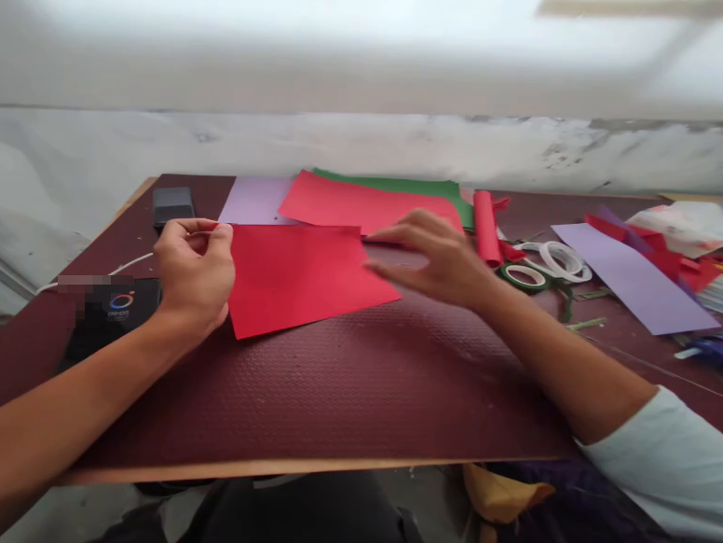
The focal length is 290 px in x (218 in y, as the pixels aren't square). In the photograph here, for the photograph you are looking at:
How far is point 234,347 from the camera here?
0.27 m

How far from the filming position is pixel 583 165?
0.79 m

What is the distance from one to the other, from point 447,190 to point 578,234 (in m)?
0.24

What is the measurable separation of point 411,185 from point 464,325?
1.281 feet

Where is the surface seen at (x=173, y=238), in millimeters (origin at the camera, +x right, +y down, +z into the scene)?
(-159, -37, 218)

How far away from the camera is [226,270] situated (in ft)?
0.73

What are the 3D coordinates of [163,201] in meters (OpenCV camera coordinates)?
(-0.289, -0.138, 0.376)

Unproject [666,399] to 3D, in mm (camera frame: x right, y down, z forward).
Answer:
(219, 126, 263)

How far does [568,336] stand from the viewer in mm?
282

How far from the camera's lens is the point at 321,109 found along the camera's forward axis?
519mm

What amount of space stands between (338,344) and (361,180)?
1.435ft

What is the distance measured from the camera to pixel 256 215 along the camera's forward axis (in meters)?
0.46

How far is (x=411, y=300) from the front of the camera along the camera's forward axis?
1.252ft

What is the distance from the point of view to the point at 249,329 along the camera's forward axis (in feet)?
0.87

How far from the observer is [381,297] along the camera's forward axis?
1.207ft

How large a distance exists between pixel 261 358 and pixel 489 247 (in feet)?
1.27
